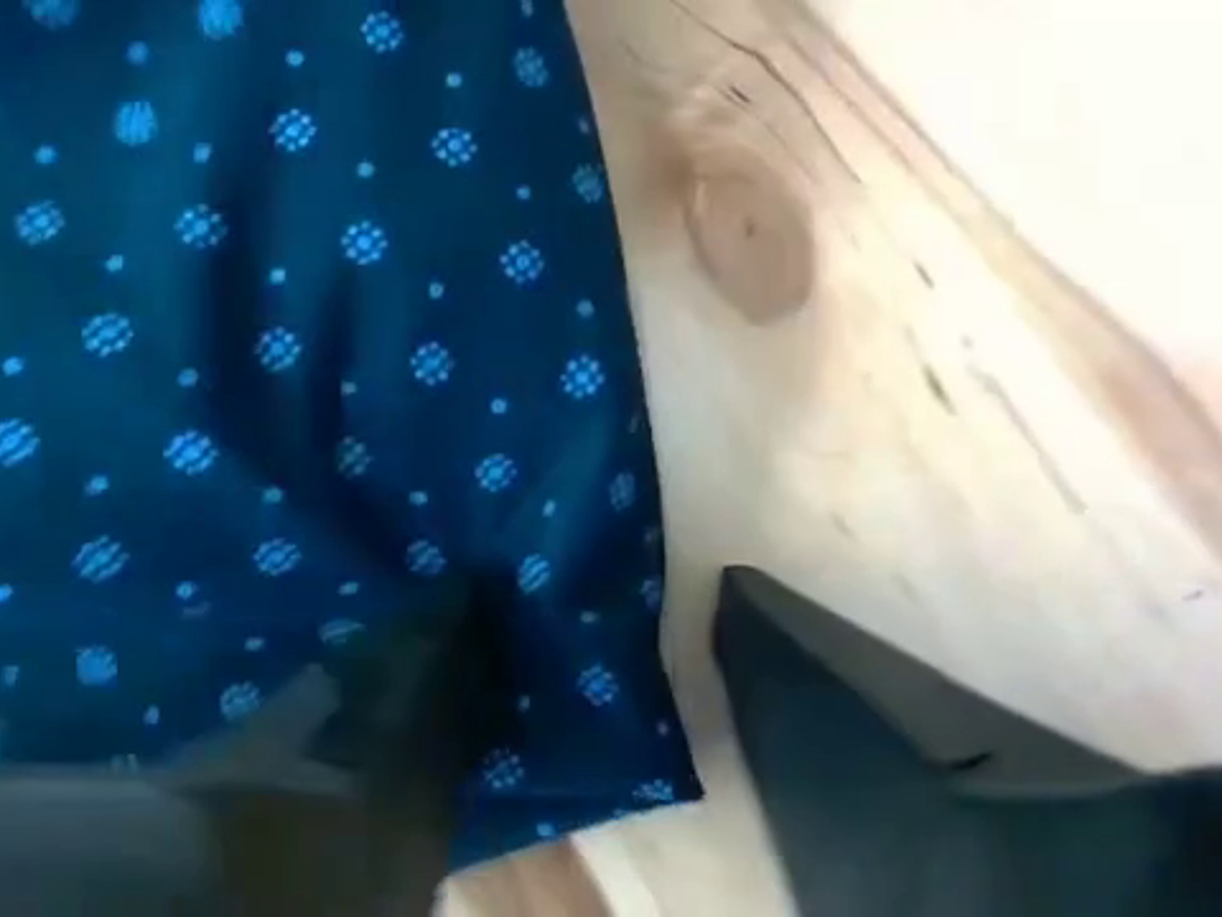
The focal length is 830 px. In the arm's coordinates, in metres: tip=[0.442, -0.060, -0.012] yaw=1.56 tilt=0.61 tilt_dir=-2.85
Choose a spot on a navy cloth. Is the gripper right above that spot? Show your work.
Navy cloth: pixel (176, 345)
Where the gripper would land: (611, 609)
Gap right in the picture: about -0.050 m
Gap up in the picture: about 0.031 m
Picture right, in the arm's axes = (cos(yaw), sin(yaw)) = (cos(1.56), sin(1.56)) = (0.011, 1.000)
Picture up, in the arm's axes = (-sin(yaw), cos(yaw)) = (-1.000, 0.011)
Move = gap right * picture right + gap up * picture up = -0.050 * (0.011, 1.000) + 0.031 * (-1.000, 0.011) = (-0.032, -0.050) m
Goal = tip + move = (0.442, -0.060) + (-0.032, -0.050) = (0.410, -0.110) m
Distance to move = sqrt((-0.032)^2 + (-0.050)^2) = 0.059 m
Lined up (within 0.02 m)? 0.059 >= 0.02, so no
